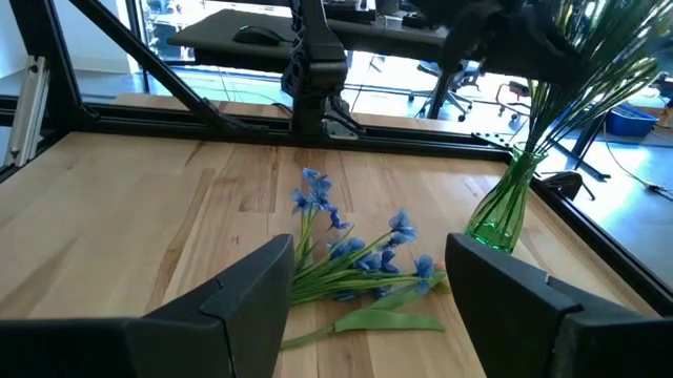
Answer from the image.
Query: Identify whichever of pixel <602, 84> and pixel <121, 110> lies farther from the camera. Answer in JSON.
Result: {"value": "pixel <121, 110>"}
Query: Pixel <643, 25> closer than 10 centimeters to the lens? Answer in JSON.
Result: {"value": false}
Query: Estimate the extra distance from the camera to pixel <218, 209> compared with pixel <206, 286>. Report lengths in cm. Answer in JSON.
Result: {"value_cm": 33.3}
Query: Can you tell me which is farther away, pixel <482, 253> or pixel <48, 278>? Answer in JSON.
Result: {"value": "pixel <48, 278>"}
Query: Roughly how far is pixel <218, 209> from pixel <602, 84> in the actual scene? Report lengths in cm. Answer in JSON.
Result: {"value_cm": 39.5}
